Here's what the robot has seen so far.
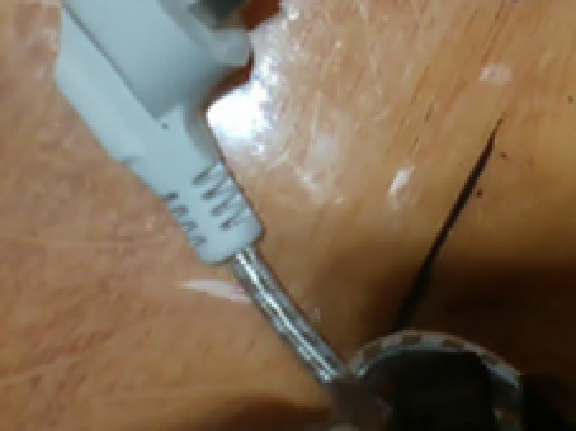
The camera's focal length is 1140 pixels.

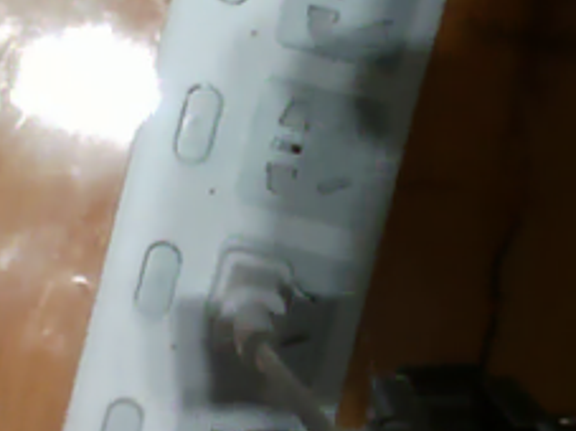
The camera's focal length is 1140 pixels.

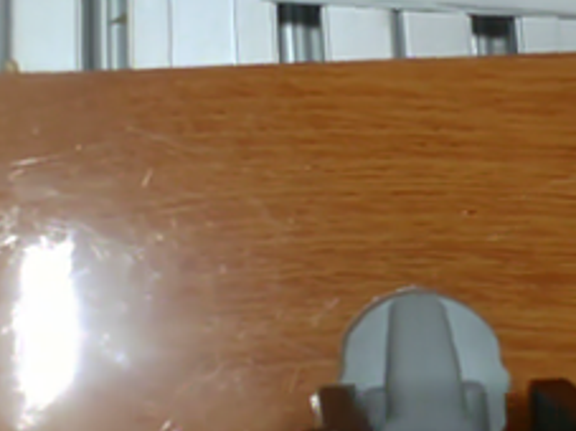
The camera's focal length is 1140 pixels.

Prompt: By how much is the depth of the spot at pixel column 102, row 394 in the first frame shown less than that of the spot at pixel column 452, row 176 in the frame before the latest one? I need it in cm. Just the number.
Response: 8.8

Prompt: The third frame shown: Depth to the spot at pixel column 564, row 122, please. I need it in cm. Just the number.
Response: 26.1

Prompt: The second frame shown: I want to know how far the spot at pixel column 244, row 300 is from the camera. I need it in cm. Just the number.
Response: 30.2

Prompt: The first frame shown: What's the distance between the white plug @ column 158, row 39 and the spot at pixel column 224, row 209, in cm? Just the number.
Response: 3.8

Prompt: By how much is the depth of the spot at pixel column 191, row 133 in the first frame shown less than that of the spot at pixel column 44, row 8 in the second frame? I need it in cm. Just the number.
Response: 9.3

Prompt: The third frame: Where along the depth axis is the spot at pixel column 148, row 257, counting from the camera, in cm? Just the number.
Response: 24.9

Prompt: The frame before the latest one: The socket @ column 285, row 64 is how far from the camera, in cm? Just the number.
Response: 29.6

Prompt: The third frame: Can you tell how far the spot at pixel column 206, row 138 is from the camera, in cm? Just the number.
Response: 25.4

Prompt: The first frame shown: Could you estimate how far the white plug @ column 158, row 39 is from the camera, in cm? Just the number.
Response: 21.2

